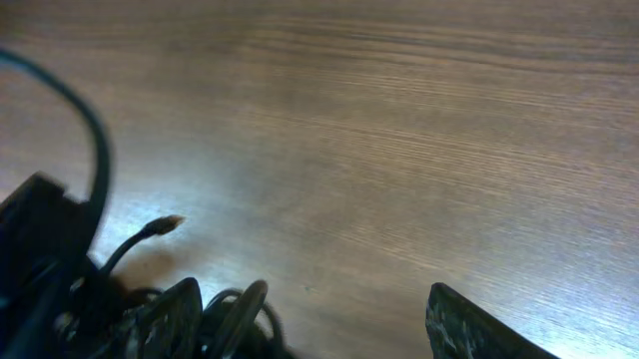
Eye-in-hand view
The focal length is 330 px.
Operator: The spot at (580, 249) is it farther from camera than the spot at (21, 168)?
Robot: No.
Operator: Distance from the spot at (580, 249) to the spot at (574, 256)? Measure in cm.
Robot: 0.7
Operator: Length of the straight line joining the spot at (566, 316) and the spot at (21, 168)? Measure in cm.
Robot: 72.3
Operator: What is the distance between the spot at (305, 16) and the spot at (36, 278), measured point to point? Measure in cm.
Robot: 31.3
